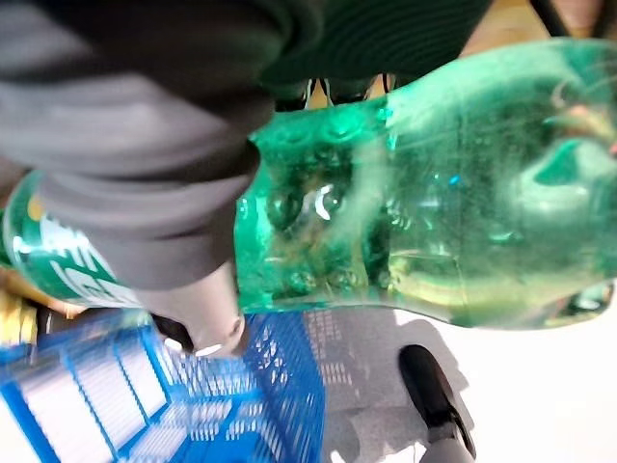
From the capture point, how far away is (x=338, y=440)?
0.623 meters

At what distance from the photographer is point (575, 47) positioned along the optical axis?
6.6cm

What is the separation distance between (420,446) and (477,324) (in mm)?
634

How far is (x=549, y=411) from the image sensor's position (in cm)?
53.7

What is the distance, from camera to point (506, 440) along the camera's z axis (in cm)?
55.7

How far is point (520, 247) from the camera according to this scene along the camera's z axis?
7.0 cm

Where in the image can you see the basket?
[116,395]

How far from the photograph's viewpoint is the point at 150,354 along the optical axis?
590mm

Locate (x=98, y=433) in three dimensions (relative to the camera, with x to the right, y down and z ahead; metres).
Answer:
(-0.287, 0.276, 0.448)

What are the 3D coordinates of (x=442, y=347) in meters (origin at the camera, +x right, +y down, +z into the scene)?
(0.297, 0.203, 0.612)

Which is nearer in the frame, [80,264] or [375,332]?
[80,264]

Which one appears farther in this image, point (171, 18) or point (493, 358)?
point (493, 358)

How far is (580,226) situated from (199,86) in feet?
0.269

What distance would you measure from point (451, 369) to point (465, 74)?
0.655m

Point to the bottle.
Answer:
(434,221)

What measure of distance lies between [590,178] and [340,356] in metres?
0.646

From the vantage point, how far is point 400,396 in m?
0.608

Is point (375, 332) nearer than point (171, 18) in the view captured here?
No

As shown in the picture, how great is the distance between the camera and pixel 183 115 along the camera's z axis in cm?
4.8
